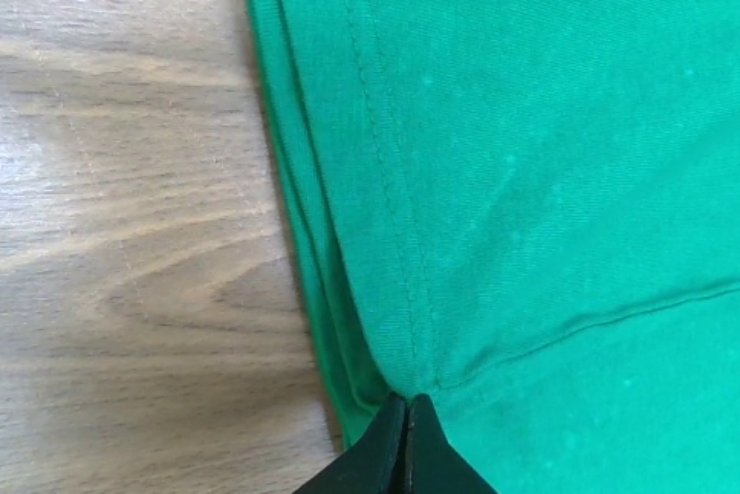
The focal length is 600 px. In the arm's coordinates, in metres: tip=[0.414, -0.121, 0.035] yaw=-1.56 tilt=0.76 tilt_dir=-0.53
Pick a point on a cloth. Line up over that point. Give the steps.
Cloth: pixel (601, 198)
Where the gripper would land: (388, 380)
Gap right in the picture ≈ 0.071 m
Gap up in the picture ≈ 0.046 m
Picture right, in the arm's axes = (cos(yaw), sin(yaw)) = (cos(-1.56), sin(-1.56)) = (0.011, -1.000)
Picture up, in the arm's axes = (-sin(yaw), cos(yaw)) = (1.000, 0.011)
Move = gap right * picture right + gap up * picture up = 0.071 * (0.011, -1.000) + 0.046 * (1.000, 0.011) = (0.047, -0.070) m
Goal = tip + move = (0.414, -0.121) + (0.047, -0.070) = (0.461, -0.191) m
Distance to move = sqrt(0.047^2 + (-0.070)^2) = 0.084 m
Lined up already (within 0.02 m)? 0.084 >= 0.02, so no
